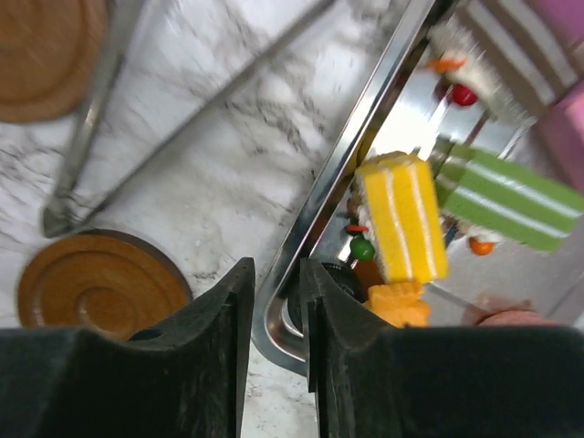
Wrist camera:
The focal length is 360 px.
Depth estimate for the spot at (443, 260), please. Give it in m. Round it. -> 0.19 meters.
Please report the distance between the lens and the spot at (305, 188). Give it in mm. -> 205 millimeters.
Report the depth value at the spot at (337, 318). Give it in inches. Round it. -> 3 inches.
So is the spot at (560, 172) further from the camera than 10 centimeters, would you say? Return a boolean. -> True
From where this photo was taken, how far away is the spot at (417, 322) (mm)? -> 192 millimeters.
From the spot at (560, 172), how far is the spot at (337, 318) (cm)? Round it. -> 17 centimeters.
